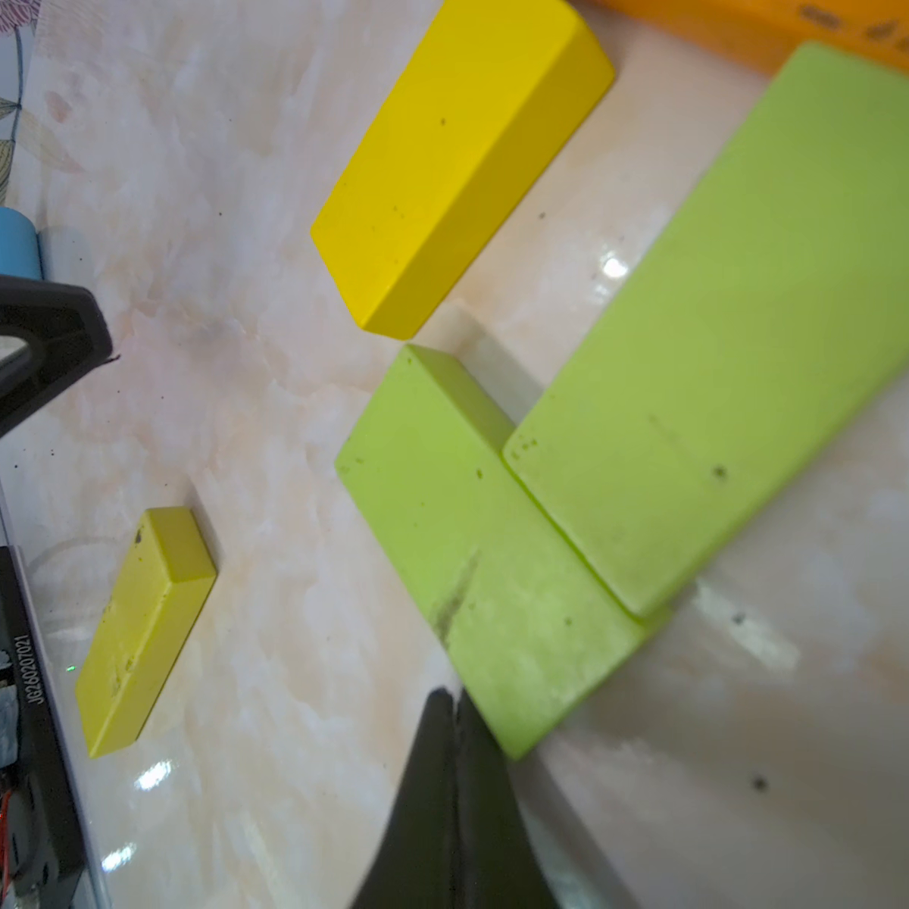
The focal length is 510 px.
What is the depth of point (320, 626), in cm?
12.8
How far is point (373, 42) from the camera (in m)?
0.13
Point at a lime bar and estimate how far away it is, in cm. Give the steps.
Position in the image: (876, 194)
Endpoints: (686, 200), (876, 392)
Apparent size = sqrt((876 - 686)^2 + (392 - 200)^2) = 270 px
Real size: about 3.0 cm
Depth = focal length * real size / apparent size = 510 * 3.0 / 270 = 5.7 cm
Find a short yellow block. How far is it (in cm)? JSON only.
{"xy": [507, 77], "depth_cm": 8.3}
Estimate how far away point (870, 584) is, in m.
0.06
